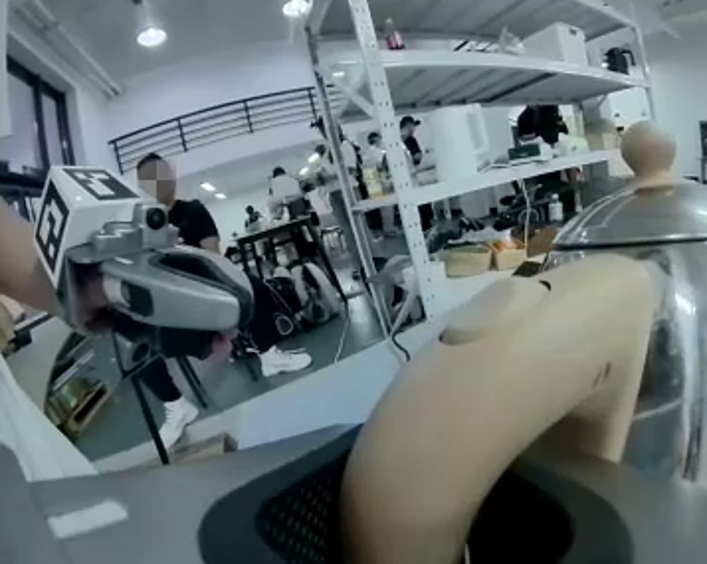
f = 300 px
1. Is the surface at (181, 432) further away from the camera than the surface at (464, 295)?
[A] Yes [B] No
A
2. Work out which of the surface at (335, 335) and the surface at (436, 163) is closer to the camera.
[A] the surface at (335, 335) [B] the surface at (436, 163)
B
3. Find the distance between the surface at (202, 50) and the camera.
[A] 9.17 metres [B] 5.34 metres [C] 15.76 metres [D] 3.11 metres
B
4. In terms of distance from the camera, does the surface at (365, 305) exceed the surface at (272, 74)?
[A] Yes [B] No
B
5. Please compute the straight-line distance between the surface at (436, 163) and the surface at (272, 74).
[A] 30.94 metres [B] 6.82 metres [C] 14.52 metres [D] 3.20 metres
B
